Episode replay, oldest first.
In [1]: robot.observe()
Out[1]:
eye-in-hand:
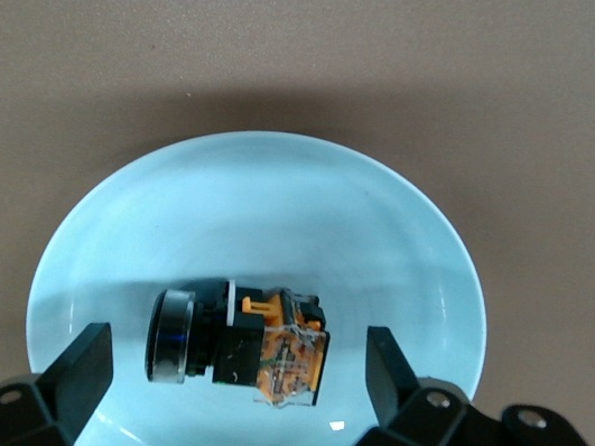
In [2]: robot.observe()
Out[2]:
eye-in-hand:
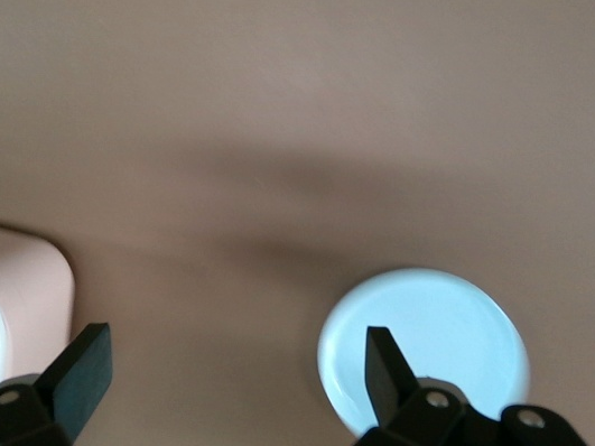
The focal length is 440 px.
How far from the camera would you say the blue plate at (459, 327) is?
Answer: about 40.4 centimetres
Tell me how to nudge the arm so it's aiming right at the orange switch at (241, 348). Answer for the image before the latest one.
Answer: 0.0 centimetres left, 0.1 centimetres down
